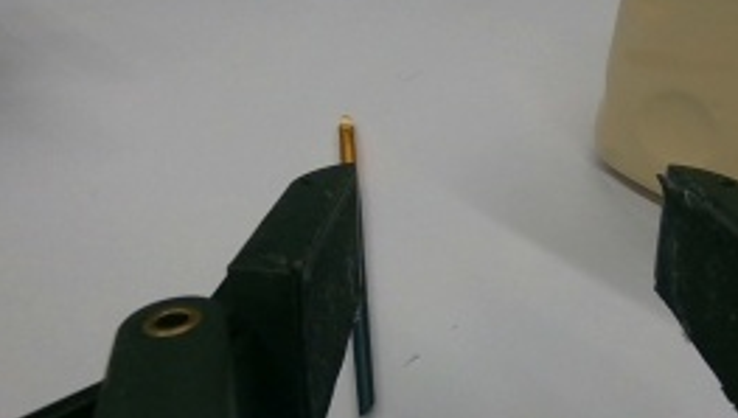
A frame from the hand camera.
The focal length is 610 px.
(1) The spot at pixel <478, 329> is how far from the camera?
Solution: It's about 8.3 inches away.
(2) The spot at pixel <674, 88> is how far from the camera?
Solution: It's about 8.1 inches away.
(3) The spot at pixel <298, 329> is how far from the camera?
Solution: It's about 2.9 inches away.
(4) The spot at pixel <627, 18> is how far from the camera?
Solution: It's about 8.3 inches away.
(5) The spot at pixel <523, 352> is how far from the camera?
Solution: It's about 8.0 inches away.
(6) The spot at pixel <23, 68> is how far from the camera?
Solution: It's about 13.8 inches away.
